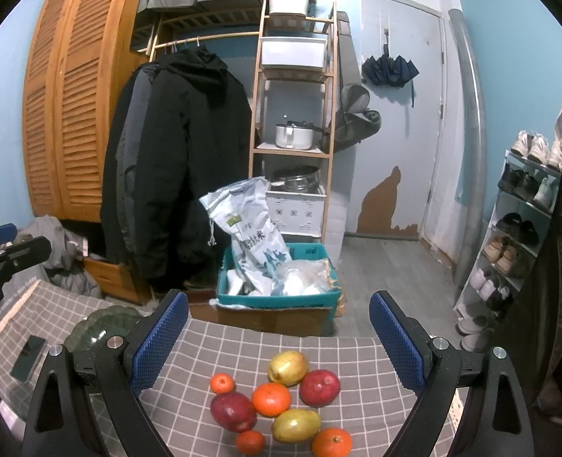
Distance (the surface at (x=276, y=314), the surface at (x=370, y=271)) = 92.2 cm.
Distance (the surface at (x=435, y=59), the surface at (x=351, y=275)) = 174.7 cm.
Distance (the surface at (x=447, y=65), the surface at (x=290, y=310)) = 199.5 cm.
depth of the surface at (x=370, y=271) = 138.7 cm.
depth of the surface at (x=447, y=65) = 115.8 cm.
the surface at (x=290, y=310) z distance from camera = 64.9 cm.
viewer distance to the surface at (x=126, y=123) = 59.9 cm.
